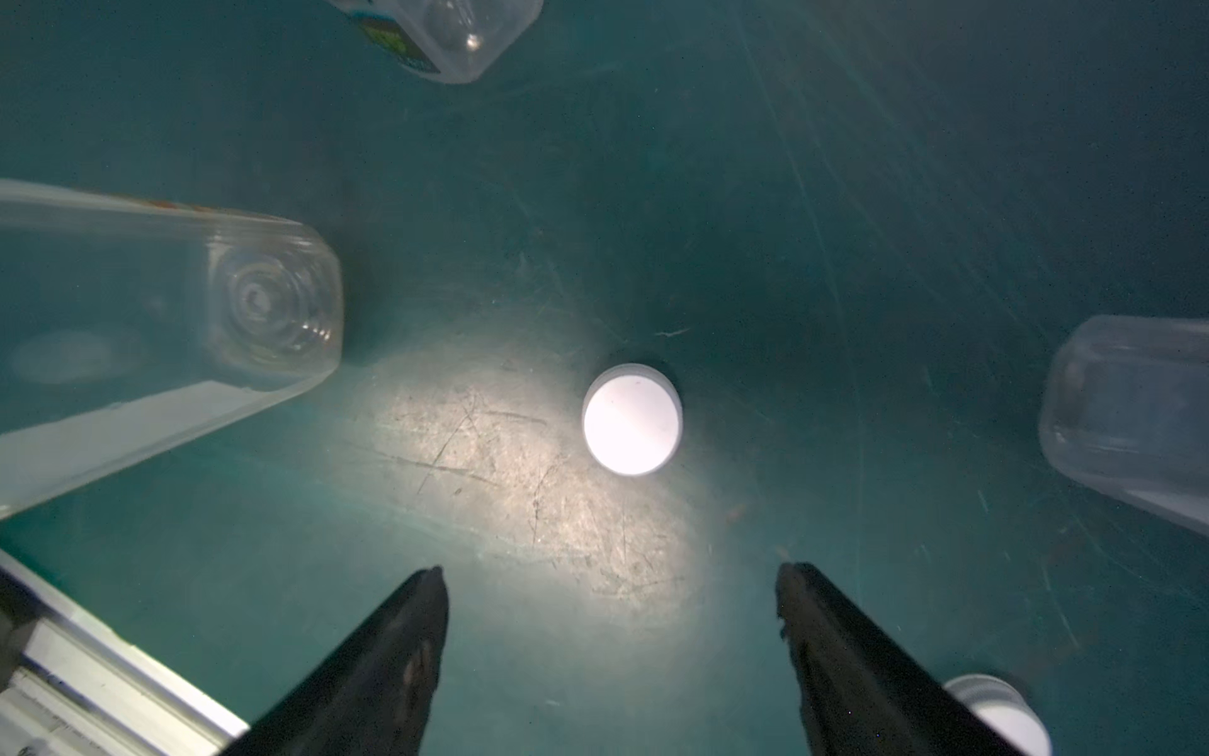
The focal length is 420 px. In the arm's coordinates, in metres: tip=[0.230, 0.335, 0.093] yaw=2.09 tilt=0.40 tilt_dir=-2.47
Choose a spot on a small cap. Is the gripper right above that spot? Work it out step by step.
Small cap: at (631, 405)
Going straight down, the gripper lands at: (620, 471)
Error right in the picture: about 0.005 m
Error up in the picture: about 0.027 m
Picture right, in the arm's axes = (cos(yaw), sin(yaw)) = (cos(2.09), sin(2.09)) = (-0.496, 0.868)
Picture up, in the arm's axes = (-sin(yaw), cos(yaw)) = (-0.868, -0.496)
Move = error right * picture right + error up * picture up = 0.005 * (-0.496, 0.868) + 0.027 * (-0.868, -0.496) = (-0.026, -0.009) m
Goal = tip + move = (0.230, 0.335) + (-0.026, -0.009) = (0.204, 0.326) m
Length of the move = sqrt((-0.026)^2 + (-0.009)^2) = 0.028 m
Lined up (within 0.02 m)? 0.028 >= 0.02, so no
